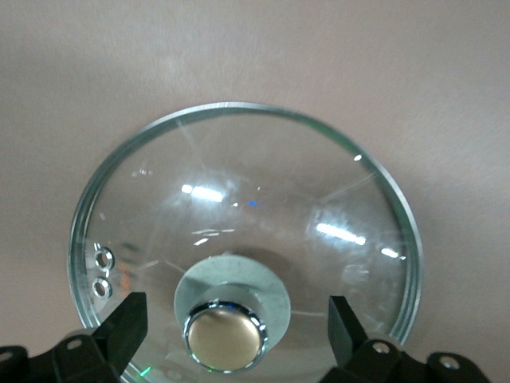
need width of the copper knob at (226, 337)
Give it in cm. Maybe 6.2 centimetres.
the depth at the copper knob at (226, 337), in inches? 6.3 inches or so.
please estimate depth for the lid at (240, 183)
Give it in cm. 20.4 centimetres from the camera.
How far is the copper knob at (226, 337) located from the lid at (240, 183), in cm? About 9.3 centimetres, straight-line.
